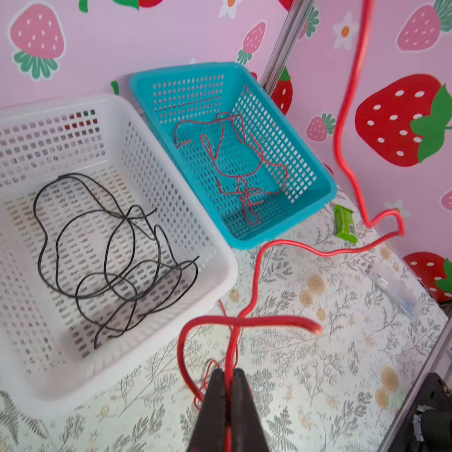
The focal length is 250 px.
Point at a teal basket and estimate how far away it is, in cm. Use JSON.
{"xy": [329, 187], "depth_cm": 46.1}
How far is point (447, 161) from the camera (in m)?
0.494
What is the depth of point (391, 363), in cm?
46.7
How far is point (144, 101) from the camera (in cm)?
41.0
